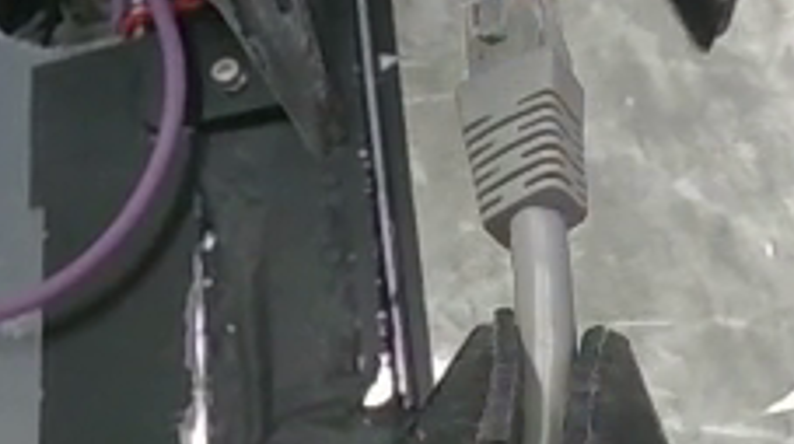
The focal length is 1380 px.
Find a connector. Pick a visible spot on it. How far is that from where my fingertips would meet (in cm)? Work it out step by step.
Where the fingertips would meet: at (550, 363), depth ≈ 14.9 cm
Connector: at (522, 92), depth ≈ 15.9 cm
Forward = object depth - fingertip depth = 15.9 - 14.9 = 1.0 cm
Right of the fingertips ≈ -0.4 cm
Down from the fingertips ≈ -3.0 cm
Straight-line distance = sqrt(forward^2 + right^2 + down^2) = sqrt(1.0^2 + (-0.4)^2 + (-3.0)^2) = 3.2 cm
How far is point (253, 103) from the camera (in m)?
0.502
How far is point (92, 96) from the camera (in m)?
0.518
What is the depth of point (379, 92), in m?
0.508
